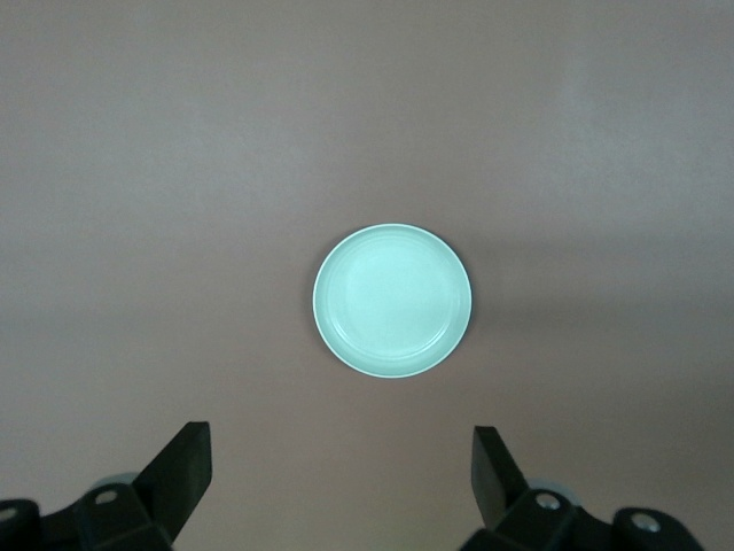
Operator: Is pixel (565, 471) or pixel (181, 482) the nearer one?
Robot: Pixel (181, 482)
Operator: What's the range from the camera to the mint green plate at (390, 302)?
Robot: 58.8 centimetres
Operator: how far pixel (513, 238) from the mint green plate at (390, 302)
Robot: 18.0 centimetres
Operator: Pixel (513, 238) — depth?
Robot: 57.5 centimetres
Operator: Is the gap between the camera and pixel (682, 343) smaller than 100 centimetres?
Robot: Yes
